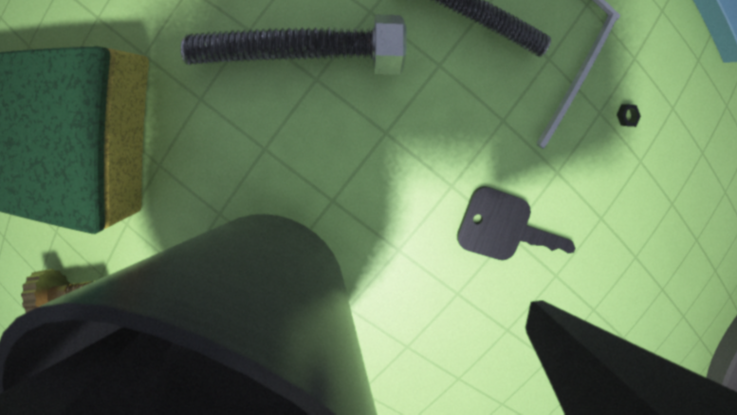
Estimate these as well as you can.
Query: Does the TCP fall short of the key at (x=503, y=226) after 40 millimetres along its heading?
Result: Yes
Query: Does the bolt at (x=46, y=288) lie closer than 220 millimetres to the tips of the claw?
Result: Yes
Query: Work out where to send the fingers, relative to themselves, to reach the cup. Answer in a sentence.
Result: Reaching the cup means the fingers travel 20 millimetres left, 22 millimetres up and 27 millimetres back.
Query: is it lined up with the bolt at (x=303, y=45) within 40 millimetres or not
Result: No
